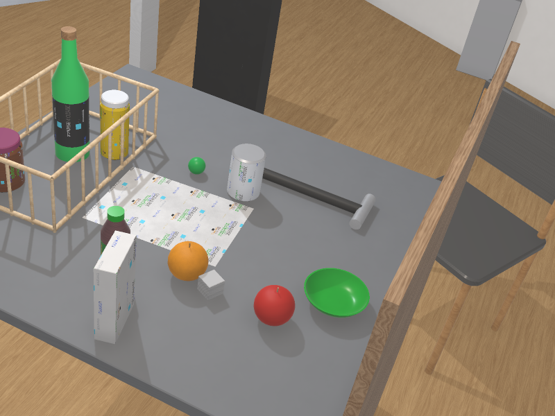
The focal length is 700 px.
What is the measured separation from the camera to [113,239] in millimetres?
1154

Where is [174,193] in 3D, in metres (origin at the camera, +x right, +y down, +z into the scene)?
(-0.226, -0.031, 1.543)

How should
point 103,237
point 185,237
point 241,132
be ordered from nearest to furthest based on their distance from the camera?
point 103,237, point 185,237, point 241,132

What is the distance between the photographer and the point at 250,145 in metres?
1.539

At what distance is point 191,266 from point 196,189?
309 mm

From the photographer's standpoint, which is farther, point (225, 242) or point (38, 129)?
point (38, 129)

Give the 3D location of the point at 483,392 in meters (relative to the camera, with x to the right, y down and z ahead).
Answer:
(0.702, 0.627, 2.398)

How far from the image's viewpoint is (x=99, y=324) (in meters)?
1.172

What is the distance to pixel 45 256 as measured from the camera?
4.380ft

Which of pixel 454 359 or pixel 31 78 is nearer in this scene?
pixel 31 78

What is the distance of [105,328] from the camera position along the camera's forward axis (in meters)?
1.177

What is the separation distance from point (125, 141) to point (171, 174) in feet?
0.408

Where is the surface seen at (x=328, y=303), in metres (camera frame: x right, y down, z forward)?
(0.097, 0.182, 1.346)

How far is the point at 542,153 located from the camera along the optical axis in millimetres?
2268

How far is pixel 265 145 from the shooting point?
1.747m

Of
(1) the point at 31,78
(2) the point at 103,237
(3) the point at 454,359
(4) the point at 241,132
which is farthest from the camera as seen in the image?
(3) the point at 454,359

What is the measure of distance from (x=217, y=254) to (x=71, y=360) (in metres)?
1.062

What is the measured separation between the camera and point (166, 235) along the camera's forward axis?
1433 millimetres

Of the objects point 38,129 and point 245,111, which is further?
point 245,111

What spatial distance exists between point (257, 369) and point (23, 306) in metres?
0.423

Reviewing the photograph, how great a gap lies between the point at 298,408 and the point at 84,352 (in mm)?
367

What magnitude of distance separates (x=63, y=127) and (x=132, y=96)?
34.6 cm

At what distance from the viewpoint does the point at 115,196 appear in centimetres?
150.5
